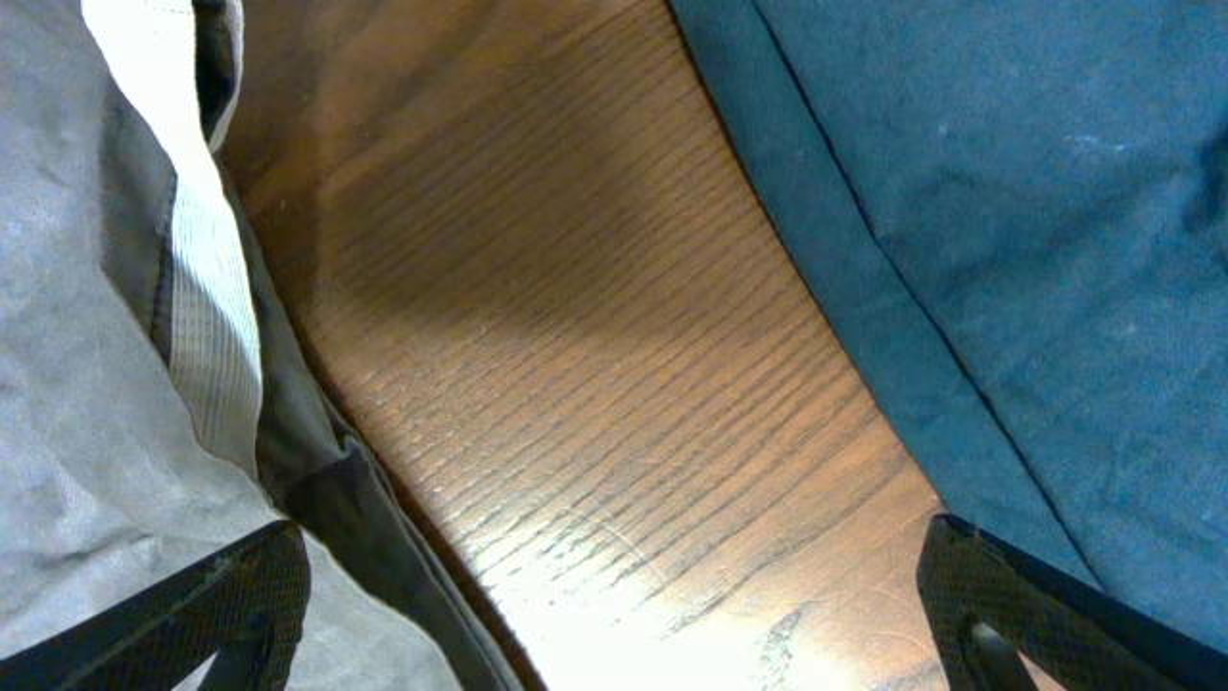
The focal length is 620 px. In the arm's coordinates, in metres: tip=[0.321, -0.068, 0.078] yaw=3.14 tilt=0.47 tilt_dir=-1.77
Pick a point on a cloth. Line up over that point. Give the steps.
Cloth: pixel (167, 411)
Where the gripper would land: (579, 472)
Error right in the image ≈ -0.108 m
Error up in the image ≈ 0.019 m
Image right, in the arm's axes = (cos(yaw), sin(yaw)) = (cos(3.14), sin(3.14)) = (-1.000, 0.002)
Image up, in the arm's axes = (-sin(yaw), cos(yaw)) = (-0.002, -1.000)
Move = error right × image right + error up × image up = -0.108 × (-1.000, 0.002) + 0.019 × (-0.002, -1.000) = (0.108, -0.019) m
New position = tip + move = (0.321, -0.068) + (0.108, -0.019) = (0.429, -0.087) m
Distance to move = √(0.108² + (-0.019)²) = 0.110 m
Lined up already (within 0.02 m)? 0.110 ≥ 0.02, so no
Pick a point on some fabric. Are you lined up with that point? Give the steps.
Fabric: pixel (983, 141)
Where the gripper would land: (579, 472)
Error right in the image ≈ 0.117 m
Error up in the image ≈ 0.098 m
Image right, in the arm's axes = (cos(yaw), sin(yaw)) = (cos(3.14), sin(3.14)) = (-1.000, 0.002)
Image up, in the arm's axes = (-sin(yaw), cos(yaw)) = (-0.002, -1.000)
Move = error right × image right + error up × image up = 0.117 × (-1.000, 0.002) + 0.098 × (-0.002, -1.000) = (-0.117, -0.098) m
New position = tip + move = (0.321, -0.068) + (-0.117, -0.098) = (0.204, -0.166) m
Distance to move = √((-0.117)² + (-0.098)²) = 0.153 m
Lined up (within 0.02 m)? 0.153 ≥ 0.02, so no
